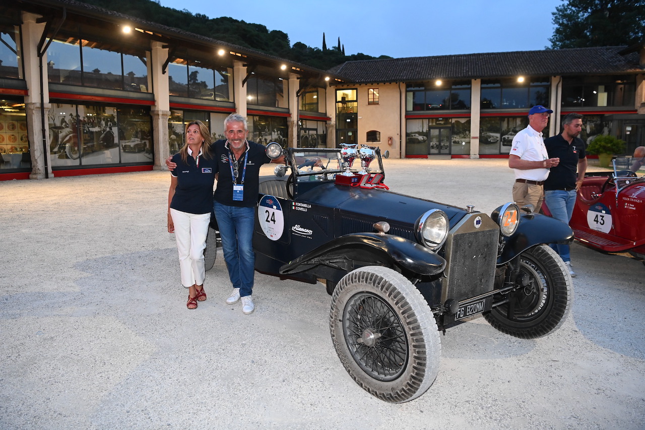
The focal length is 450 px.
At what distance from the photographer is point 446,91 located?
34031 mm

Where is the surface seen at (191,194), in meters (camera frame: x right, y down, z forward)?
(-1.16, -0.18, 4.02)

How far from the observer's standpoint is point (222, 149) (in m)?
4.08

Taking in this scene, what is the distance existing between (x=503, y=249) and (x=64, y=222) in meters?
7.85

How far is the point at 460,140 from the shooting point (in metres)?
33.8

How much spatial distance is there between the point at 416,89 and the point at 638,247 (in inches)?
1249

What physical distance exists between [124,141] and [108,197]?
33.3ft

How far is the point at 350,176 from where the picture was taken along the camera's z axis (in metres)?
4.09

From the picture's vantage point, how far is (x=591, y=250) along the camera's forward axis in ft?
21.5

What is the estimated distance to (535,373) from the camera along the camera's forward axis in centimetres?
308

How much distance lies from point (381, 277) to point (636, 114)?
3205 cm

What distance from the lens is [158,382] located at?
9.67ft

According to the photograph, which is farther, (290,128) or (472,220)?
(290,128)

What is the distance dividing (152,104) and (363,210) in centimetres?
1997

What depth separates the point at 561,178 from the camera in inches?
204

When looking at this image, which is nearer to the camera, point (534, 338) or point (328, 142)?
point (534, 338)

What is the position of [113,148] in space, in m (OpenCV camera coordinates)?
(-9.42, -2.97, 20.39)

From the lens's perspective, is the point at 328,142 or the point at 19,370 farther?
the point at 328,142

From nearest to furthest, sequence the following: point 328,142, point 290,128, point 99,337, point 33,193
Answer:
point 99,337 < point 33,193 < point 290,128 < point 328,142

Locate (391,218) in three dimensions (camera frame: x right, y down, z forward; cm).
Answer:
(52, 2, 342)

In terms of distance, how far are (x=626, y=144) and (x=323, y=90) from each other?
834 inches

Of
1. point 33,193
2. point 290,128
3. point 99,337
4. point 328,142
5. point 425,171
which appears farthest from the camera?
point 328,142

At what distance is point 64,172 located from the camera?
18.3 meters
